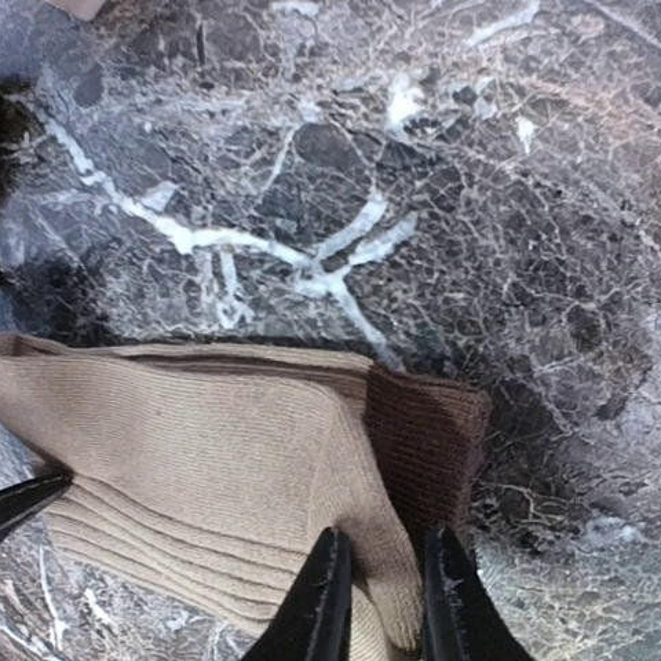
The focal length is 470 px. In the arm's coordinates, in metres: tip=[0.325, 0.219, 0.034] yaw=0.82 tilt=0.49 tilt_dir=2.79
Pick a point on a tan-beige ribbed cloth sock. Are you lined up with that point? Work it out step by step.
Tan-beige ribbed cloth sock: pixel (212, 455)
Where the gripper would land: (402, 528)
Error right in the picture ≈ -0.050 m
Error up in the picture ≈ 0.019 m
Picture right, in the arm's axes = (cos(yaw), sin(yaw)) = (cos(0.82), sin(0.82)) = (0.682, 0.731)
Picture up, in the arm's axes = (-sin(yaw), cos(yaw)) = (-0.731, 0.682)
Move = error right · picture right + error up · picture up = -0.050 · (0.682, 0.731) + 0.019 · (-0.731, 0.682) = (-0.048, -0.024) m
New position = tip + move = (0.325, 0.219) + (-0.048, -0.024) = (0.277, 0.195) m
Distance to move = √((-0.048)² + (-0.024)²) = 0.054 m
Lined up (within 0.02 m)? 0.054 ≥ 0.02, so no
